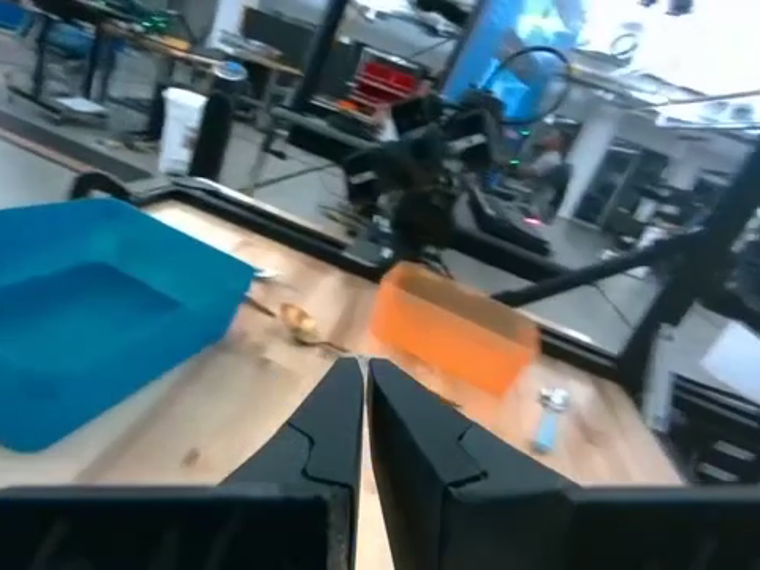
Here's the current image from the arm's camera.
The approach depth from the fingertips to the blue rectangular bin located at 26,307 is about 29.1 cm.
Centering the tool tip on the blue rectangular bin located at 26,307 calls for a sideways translation of 25.1 cm left.
